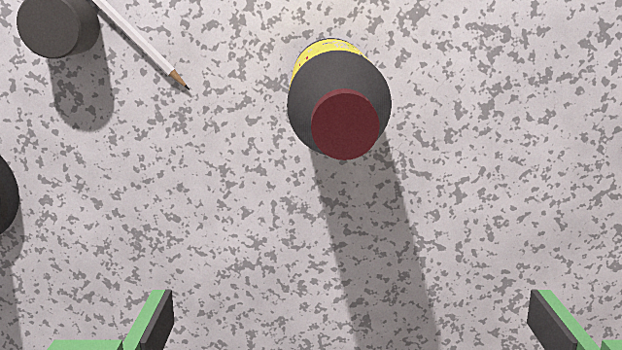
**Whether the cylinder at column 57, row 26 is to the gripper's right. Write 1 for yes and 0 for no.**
0

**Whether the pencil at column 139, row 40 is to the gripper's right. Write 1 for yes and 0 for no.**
0

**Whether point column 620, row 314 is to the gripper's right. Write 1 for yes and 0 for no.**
1

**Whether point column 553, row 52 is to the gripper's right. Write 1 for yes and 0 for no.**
1

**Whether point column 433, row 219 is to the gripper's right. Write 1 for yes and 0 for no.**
1

